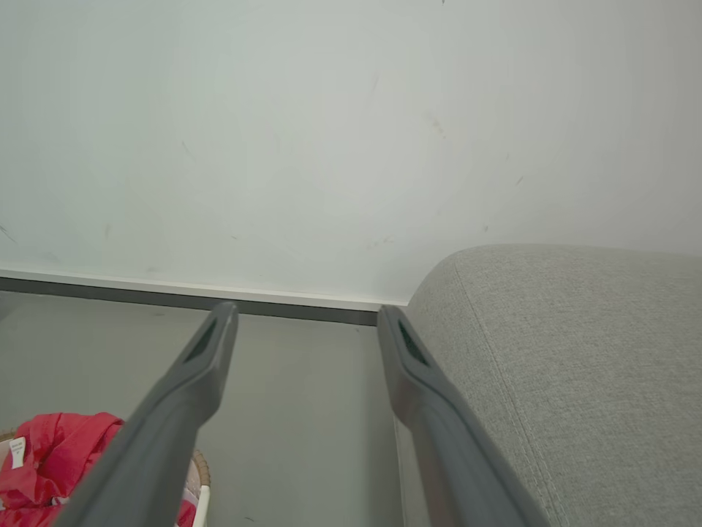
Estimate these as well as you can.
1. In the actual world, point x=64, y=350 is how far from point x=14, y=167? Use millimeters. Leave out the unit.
380
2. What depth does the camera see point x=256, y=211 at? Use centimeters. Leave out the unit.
67
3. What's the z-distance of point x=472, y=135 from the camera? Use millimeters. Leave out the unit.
606
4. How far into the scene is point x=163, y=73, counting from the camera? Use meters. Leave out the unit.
0.56
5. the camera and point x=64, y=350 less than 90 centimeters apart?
Yes.
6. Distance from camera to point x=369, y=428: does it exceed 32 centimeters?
Yes.
